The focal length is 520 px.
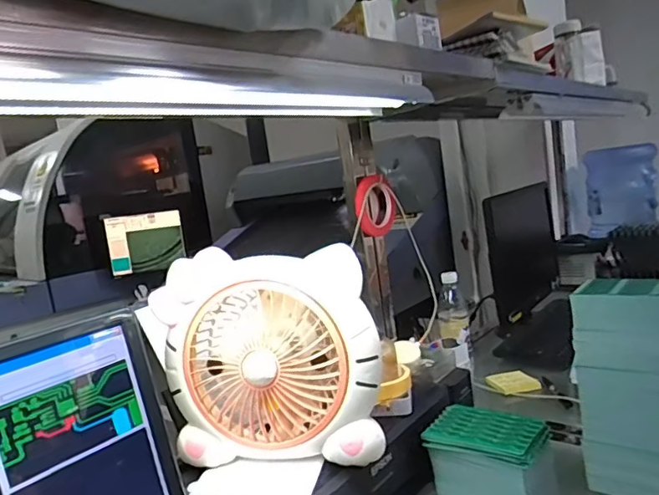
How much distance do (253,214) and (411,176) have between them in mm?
906

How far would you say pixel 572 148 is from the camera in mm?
1795

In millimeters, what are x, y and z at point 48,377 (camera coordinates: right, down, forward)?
(-248, 115, 462)

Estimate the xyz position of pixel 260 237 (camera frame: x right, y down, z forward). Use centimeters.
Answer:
(-33.9, -5.1, 256.8)

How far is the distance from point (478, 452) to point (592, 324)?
8.24 inches

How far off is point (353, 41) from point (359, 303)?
0.923 ft

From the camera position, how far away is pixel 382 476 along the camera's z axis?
654 mm

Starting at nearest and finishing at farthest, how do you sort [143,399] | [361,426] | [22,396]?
[22,396] < [143,399] < [361,426]

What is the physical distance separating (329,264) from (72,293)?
2.20 metres

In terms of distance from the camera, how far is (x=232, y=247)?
261.9 cm

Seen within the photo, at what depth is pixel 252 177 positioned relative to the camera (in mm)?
2439

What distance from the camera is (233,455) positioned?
24.99 inches

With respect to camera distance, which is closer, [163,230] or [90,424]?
[90,424]

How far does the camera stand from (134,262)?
2495 millimetres

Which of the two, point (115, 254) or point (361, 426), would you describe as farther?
point (115, 254)

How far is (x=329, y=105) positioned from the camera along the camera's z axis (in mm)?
715

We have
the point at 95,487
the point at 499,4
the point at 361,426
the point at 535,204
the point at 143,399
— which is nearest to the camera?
the point at 143,399

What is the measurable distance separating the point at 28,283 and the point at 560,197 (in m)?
2.29

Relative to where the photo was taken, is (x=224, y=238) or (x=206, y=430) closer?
(x=206, y=430)

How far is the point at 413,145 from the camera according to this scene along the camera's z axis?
1890 mm

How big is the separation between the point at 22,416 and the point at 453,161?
166.2 centimetres

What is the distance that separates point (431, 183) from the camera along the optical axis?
6.250ft

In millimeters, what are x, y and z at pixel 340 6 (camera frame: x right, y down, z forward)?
(9, -191, 414)
